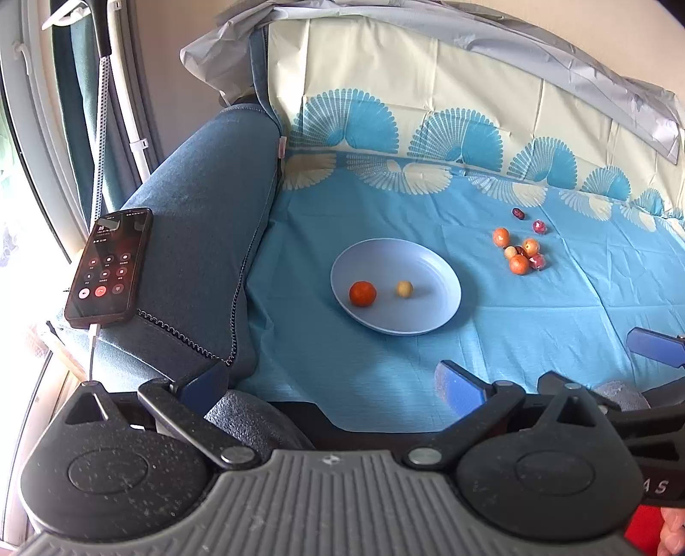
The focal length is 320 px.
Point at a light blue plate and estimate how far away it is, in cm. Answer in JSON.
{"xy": [388, 261], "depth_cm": 51.4}
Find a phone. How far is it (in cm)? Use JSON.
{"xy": [103, 290], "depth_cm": 23.8}
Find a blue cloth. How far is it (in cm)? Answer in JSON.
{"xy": [591, 282], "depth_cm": 50.0}
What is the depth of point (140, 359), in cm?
23.6
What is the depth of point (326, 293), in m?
0.467
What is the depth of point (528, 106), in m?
0.633
